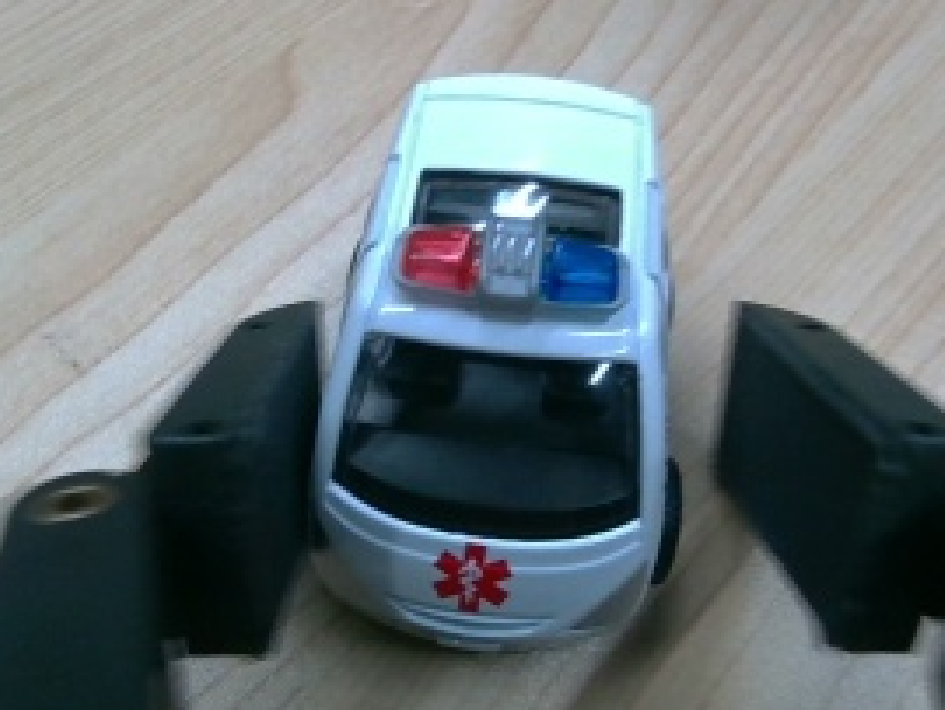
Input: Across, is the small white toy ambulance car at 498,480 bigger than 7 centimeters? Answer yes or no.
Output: no
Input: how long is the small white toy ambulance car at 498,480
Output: 6.8 centimeters
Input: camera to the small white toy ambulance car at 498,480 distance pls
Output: 7.8 centimeters
